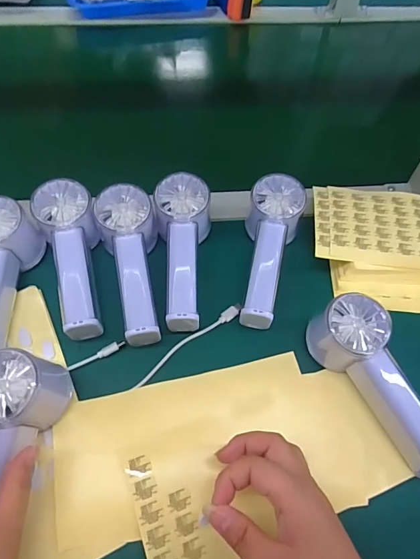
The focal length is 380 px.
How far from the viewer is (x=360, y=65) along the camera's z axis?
0.945 metres

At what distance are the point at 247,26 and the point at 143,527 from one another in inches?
29.63

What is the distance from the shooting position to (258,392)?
33.7cm

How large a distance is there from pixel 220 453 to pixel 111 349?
13.8 cm

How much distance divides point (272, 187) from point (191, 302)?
0.473ft

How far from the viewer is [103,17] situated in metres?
0.661

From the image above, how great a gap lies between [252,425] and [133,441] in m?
0.100

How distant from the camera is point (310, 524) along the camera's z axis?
225 mm

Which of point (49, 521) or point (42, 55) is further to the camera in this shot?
point (42, 55)

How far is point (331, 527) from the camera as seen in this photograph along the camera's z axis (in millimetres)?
229

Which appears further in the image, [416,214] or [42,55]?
[42,55]

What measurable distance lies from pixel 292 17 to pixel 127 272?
61.2 cm

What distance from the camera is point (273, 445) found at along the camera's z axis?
0.887ft

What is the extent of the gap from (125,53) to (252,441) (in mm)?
722

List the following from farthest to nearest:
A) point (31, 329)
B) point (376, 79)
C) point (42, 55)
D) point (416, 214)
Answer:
point (376, 79) → point (42, 55) → point (416, 214) → point (31, 329)

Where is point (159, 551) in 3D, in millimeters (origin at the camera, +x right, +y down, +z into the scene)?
(-36, 198, 272)

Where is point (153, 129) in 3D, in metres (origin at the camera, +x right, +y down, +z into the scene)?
(-0.116, -0.312, 0.805)

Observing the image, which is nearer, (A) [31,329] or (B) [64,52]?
(A) [31,329]

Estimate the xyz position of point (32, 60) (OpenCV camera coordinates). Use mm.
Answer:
(-320, -395, 707)

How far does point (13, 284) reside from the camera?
366mm

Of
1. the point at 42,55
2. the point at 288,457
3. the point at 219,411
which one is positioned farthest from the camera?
the point at 42,55

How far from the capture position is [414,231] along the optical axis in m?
0.390

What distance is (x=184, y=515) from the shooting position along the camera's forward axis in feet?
0.932
